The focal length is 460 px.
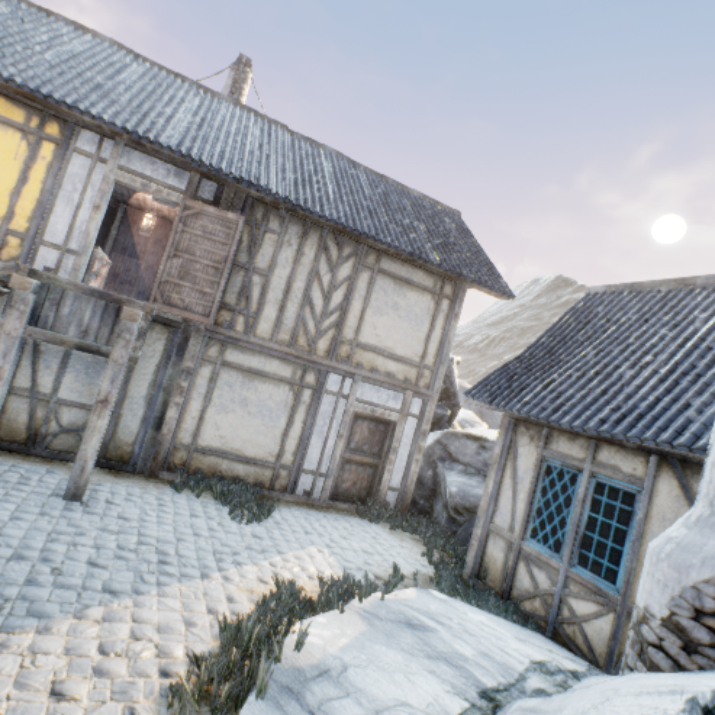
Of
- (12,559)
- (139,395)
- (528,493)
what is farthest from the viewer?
(139,395)

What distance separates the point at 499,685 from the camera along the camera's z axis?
4384mm

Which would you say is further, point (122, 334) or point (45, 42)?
point (45, 42)

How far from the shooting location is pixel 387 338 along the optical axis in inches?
421

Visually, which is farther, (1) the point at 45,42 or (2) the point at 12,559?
(1) the point at 45,42

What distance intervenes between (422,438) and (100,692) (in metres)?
8.47

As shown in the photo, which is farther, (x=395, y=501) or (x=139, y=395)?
(x=395, y=501)

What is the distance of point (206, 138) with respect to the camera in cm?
914

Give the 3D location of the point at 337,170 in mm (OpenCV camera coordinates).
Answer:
(-536, -4837, 11768)

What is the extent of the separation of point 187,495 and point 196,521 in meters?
1.21

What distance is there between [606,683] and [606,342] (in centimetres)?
561

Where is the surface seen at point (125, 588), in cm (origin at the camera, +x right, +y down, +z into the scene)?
(-246, 243, 492)

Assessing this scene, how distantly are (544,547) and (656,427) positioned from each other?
8.18 feet

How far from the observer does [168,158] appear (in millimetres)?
8455

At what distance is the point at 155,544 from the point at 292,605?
6.78ft

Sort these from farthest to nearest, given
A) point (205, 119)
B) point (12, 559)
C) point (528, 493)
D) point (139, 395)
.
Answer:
1. point (205, 119)
2. point (139, 395)
3. point (528, 493)
4. point (12, 559)

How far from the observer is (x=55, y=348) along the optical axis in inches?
317

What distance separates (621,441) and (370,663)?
427 cm

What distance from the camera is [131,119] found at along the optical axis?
7997 millimetres

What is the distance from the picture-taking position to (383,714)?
3.48 m

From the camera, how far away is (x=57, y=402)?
26.5ft

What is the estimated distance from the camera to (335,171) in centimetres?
1169

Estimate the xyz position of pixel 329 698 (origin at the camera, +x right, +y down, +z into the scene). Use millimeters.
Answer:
(-212, 2541, 3564)
